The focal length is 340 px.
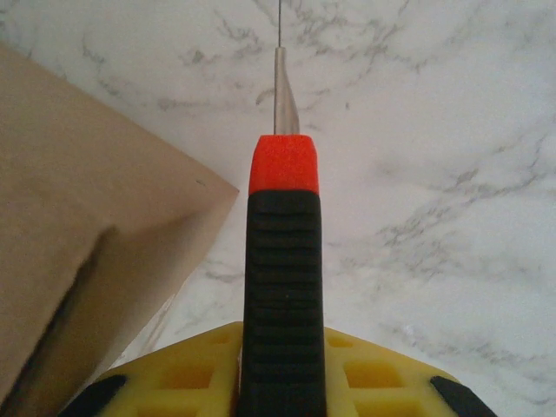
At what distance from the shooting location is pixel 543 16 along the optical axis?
0.204m

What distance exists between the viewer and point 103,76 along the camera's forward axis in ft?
0.642

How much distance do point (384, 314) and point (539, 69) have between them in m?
0.176

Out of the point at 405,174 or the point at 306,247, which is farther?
the point at 405,174

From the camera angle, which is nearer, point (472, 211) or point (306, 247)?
point (306, 247)

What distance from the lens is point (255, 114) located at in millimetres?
201

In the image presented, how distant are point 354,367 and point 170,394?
36mm

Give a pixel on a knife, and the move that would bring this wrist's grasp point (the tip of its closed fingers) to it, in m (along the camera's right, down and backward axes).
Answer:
(282,253), offset (0.000, -0.029, 0.033)

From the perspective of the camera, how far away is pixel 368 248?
0.683ft

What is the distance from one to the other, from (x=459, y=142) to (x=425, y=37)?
0.065 m

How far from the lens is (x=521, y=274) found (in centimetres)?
21.3

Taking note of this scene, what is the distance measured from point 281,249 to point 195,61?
0.567 feet

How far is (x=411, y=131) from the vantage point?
205mm

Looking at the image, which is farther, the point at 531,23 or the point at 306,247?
the point at 531,23

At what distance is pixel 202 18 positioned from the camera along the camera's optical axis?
0.196 metres

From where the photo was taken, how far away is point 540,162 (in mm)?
209

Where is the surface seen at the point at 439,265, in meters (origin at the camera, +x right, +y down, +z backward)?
(0.100, 0.033, -0.211)

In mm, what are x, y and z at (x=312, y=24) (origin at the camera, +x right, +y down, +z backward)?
(20, -109, -199)
